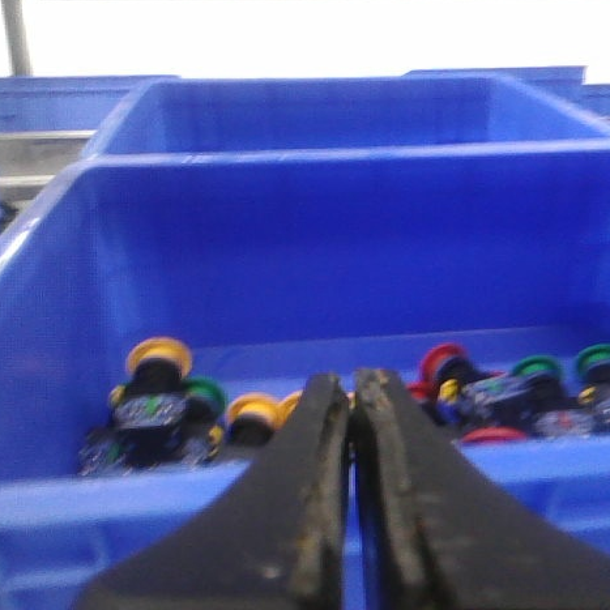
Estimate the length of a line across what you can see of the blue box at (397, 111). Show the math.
True size ≈ 43.8 cm
Edges: (109, 118), (575, 107)
Apparent size = √((575 − 109)² + (118 − 107)²) = 466 px
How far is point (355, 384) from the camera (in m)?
0.110
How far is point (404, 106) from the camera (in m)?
0.779
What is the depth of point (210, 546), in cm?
6.2
